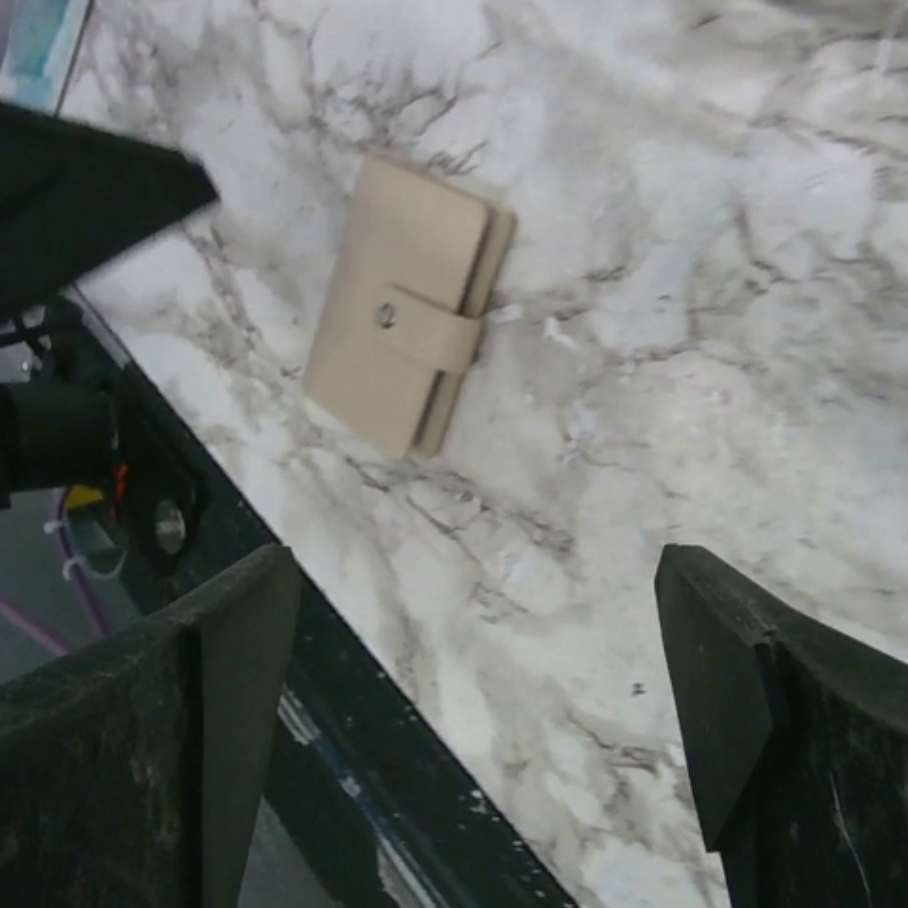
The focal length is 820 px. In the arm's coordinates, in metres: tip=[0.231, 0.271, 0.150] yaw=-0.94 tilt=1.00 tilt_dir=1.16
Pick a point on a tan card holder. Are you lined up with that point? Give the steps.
Tan card holder: at (424, 231)
Spot straight below the gripper: (760, 495)
Gap right in the picture ≈ -0.127 m
Gap up in the picture ≈ 0.095 m
Picture right, in the arm's axes = (cos(yaw), sin(yaw)) = (cos(-0.94), sin(-0.94)) = (0.590, -0.808)
Picture up, in the arm's axes = (-sin(yaw), cos(yaw)) = (0.808, 0.590)
Move = gap right * picture right + gap up * picture up = -0.127 * (0.590, -0.808) + 0.095 * (0.808, 0.590) = (0.002, 0.159) m
Target = tip + move = (0.231, 0.271) + (0.002, 0.159) = (0.233, 0.430) m
Length of the move = sqrt(0.002^2 + 0.159^2) = 0.159 m
Lined up (within 0.02 m)? 0.159 >= 0.02, so no
